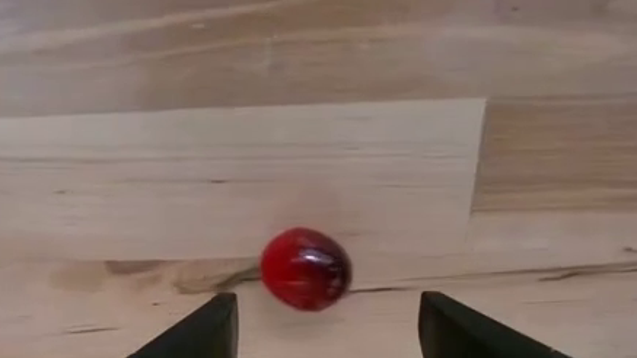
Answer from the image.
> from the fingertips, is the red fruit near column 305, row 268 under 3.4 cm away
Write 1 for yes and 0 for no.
1
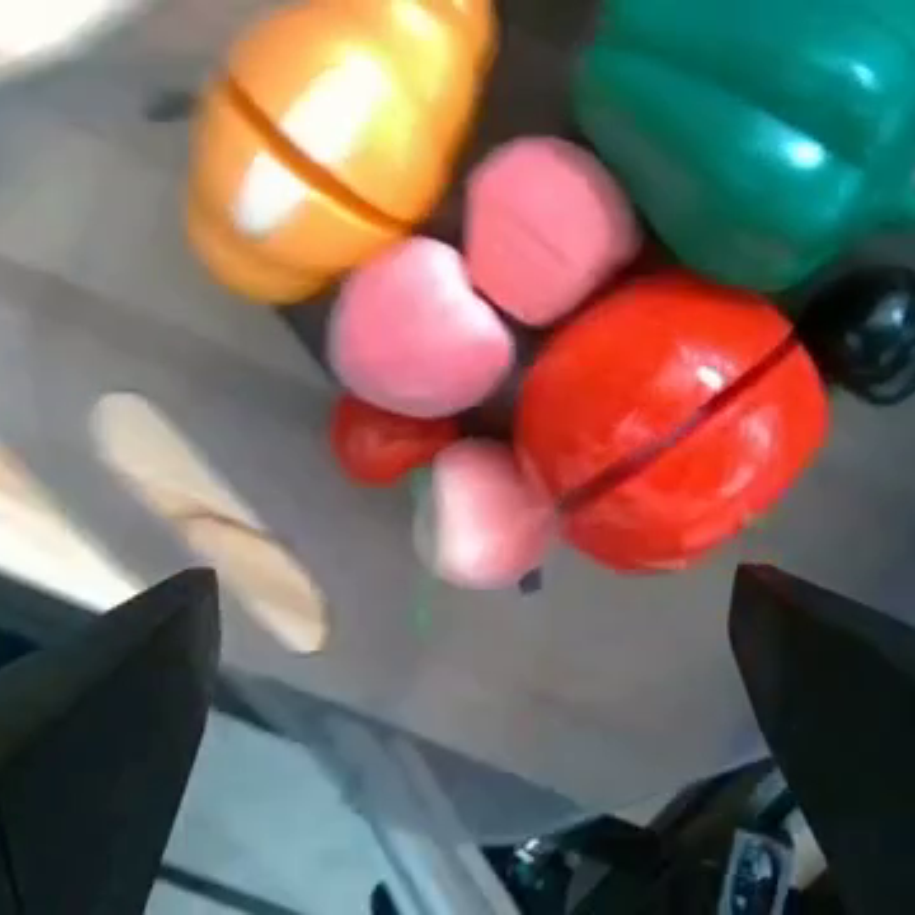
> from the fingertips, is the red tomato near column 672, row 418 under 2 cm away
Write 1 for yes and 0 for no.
0
